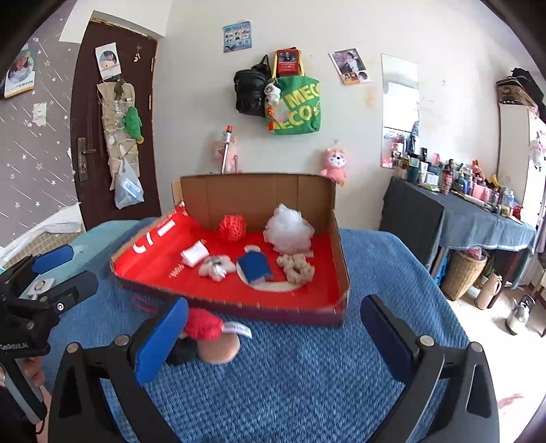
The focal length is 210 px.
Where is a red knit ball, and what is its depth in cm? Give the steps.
Pixel: (232, 227)
Endpoints: (217, 228), (246, 228)
Span in pixels = 246 - 217 = 29 px
Physical span ≈ 6.1 cm
Depth = focal length * physical span / span in pixels = 210 * 6.1 / 29 = 44.2 cm
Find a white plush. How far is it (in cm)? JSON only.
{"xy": [214, 266], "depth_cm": 32.5}
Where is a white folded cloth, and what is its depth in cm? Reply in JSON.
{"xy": [195, 253], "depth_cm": 36.6}
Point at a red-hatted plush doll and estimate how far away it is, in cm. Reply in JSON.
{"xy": [204, 335], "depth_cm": 19.2}
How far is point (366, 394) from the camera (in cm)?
15.2
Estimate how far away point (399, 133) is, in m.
1.133
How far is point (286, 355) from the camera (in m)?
0.209
